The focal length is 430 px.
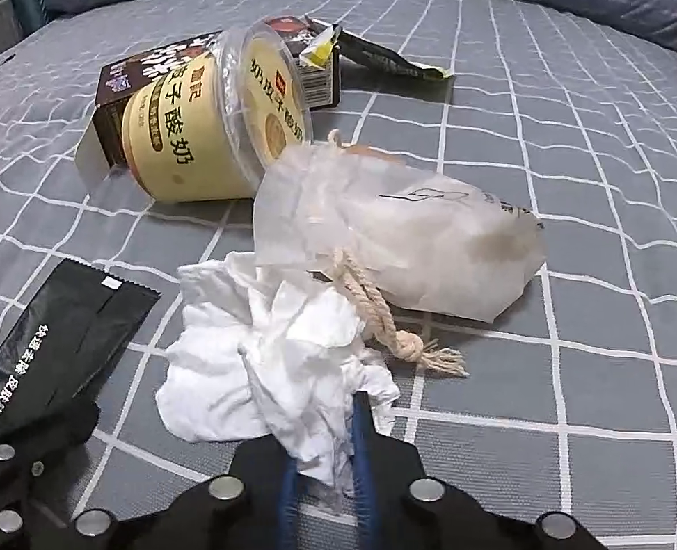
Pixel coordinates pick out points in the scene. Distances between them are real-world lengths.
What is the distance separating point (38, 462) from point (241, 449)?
69 mm

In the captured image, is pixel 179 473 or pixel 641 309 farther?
pixel 641 309

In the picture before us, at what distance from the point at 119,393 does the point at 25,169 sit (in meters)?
0.221

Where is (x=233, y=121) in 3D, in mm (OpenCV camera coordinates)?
(-39, -58, 151)

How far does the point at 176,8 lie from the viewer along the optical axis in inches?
24.33

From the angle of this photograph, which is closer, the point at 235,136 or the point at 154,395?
the point at 154,395

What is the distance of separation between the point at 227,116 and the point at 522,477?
0.158m

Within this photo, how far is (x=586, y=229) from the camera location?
186 mm

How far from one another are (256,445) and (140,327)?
0.085m

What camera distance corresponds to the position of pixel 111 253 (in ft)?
0.616

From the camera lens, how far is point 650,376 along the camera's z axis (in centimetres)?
12.9

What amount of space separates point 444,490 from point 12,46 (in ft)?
3.951

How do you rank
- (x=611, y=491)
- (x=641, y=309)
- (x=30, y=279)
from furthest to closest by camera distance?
(x=30, y=279)
(x=641, y=309)
(x=611, y=491)

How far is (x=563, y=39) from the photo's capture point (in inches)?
18.28

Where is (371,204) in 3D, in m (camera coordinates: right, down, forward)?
(0.011, -0.024, 0.143)

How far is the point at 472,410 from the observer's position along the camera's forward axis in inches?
4.88

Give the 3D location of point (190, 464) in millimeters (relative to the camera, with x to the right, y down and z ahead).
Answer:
(-44, 55, 112)

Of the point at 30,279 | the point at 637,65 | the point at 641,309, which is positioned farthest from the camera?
the point at 637,65

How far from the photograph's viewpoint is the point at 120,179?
230 millimetres

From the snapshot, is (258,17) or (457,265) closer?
(457,265)

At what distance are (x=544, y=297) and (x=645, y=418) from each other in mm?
64

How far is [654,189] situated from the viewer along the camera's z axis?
0.697ft

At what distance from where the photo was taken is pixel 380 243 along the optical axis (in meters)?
0.126
